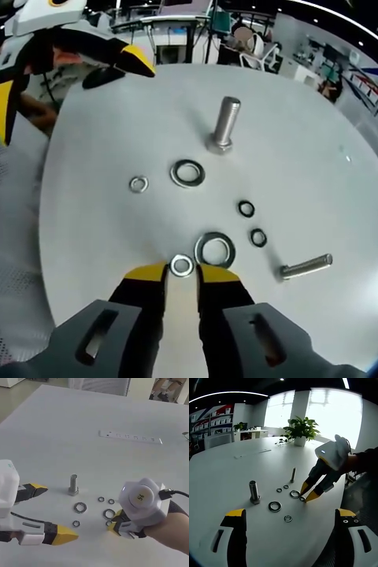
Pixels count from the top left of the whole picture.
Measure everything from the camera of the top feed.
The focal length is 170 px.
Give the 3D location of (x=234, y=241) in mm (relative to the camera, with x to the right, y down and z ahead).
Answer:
(40, 45, 136)

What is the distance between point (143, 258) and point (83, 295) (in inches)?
2.48

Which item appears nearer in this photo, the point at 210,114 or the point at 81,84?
the point at 210,114

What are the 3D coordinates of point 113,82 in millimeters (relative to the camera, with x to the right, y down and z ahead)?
(-169, -249, 299)

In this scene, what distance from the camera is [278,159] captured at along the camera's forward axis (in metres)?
0.20

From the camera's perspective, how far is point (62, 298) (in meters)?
0.09

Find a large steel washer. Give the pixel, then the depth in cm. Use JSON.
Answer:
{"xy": [215, 249], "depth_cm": 13.0}

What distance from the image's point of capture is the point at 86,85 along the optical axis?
273 millimetres

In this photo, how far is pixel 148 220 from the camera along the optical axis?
0.454 ft

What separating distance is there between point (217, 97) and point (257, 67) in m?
1.95

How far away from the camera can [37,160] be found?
0.522 ft

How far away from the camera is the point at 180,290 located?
0.360 feet

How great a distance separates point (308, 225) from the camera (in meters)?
0.15

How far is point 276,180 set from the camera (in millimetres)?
181

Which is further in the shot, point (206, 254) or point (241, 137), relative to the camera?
point (241, 137)

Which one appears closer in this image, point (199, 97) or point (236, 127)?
point (236, 127)

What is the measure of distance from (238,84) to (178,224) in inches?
15.05

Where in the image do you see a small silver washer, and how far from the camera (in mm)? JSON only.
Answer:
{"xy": [181, 265], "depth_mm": 119}

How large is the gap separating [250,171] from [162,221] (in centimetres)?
11.2
